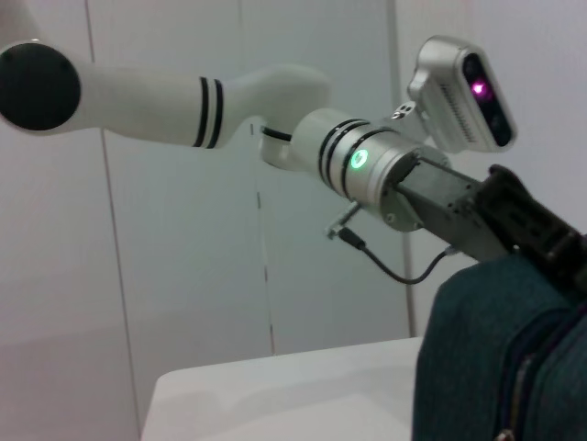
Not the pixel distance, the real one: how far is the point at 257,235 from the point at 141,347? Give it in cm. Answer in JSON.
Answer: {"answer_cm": 41.1}
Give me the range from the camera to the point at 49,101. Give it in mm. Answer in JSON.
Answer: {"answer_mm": 401}
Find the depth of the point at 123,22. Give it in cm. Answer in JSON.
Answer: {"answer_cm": 131.0}
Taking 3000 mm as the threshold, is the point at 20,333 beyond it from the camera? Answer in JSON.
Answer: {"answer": false}
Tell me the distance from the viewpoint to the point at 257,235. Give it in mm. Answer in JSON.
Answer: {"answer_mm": 1386}
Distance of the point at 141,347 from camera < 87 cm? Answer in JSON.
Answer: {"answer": false}
